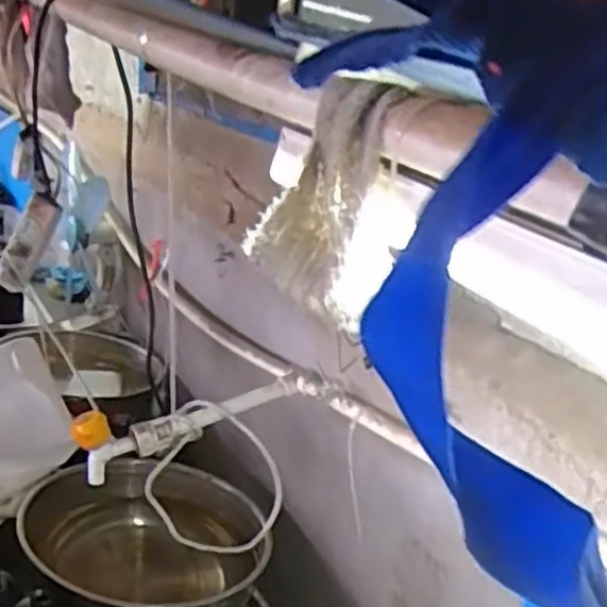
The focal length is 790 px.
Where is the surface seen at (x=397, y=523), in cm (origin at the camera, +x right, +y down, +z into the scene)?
(11.0, 26.0, 92.8)

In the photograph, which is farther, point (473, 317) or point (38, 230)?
point (38, 230)

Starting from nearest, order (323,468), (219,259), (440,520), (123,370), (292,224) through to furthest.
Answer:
(292,224) → (440,520) → (323,468) → (219,259) → (123,370)

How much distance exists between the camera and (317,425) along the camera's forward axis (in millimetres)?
1023

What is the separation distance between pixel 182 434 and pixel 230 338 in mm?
249

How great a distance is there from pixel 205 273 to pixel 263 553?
1.754ft

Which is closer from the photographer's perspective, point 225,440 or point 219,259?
point 225,440

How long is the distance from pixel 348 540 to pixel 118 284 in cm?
88.3

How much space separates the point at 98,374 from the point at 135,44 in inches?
35.04

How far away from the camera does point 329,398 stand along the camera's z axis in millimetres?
923

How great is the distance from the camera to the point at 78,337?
1587 mm

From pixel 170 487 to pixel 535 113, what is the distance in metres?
1.008

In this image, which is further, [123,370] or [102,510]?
[123,370]

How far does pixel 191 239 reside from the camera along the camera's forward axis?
1330 mm

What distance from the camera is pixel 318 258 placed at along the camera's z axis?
1.551 ft

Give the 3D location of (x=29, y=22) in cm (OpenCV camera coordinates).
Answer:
(-44.0, -44.3, 129.8)

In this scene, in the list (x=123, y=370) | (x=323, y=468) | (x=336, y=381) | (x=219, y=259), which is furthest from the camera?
(x=123, y=370)

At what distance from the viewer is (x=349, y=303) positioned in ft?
1.515

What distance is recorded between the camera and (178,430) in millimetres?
908

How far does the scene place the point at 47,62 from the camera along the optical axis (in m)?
1.225

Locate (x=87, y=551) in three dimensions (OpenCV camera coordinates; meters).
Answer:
(-0.297, 0.340, 1.034)

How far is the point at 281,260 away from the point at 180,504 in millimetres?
720

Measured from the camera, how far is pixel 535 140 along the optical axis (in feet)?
0.555
